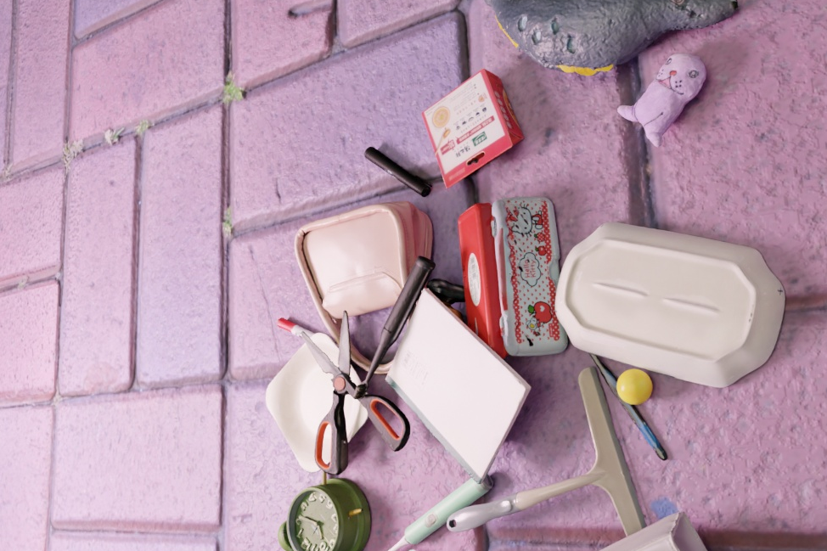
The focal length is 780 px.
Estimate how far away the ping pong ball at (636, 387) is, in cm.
88.1
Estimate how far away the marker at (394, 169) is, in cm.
112.3
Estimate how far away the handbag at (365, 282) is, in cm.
108.9
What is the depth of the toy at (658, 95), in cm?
90.8
